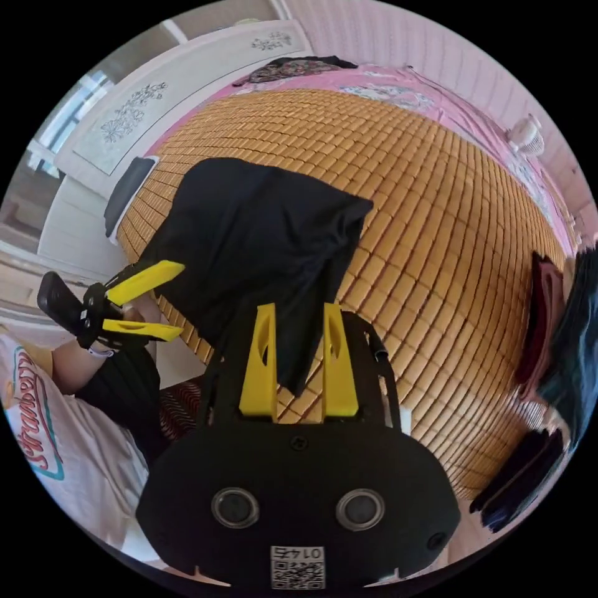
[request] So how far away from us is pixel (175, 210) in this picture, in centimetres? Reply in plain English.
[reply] Relative to the camera, pixel (175, 210) sits at a depth of 26 cm.
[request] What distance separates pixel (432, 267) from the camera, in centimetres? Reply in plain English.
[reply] In this image, the depth of pixel (432, 267) is roughly 18 cm.
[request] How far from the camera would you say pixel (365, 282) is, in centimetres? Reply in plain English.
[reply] Pixel (365, 282) lies at roughly 20 cm from the camera.
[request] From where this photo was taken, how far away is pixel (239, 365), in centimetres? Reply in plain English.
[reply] Along the camera's viewing axis, pixel (239, 365) is 7 cm out.
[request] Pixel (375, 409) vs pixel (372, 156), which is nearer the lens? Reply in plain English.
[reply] Measured from the camera, the closer of pixel (375, 409) and pixel (372, 156) is pixel (375, 409).
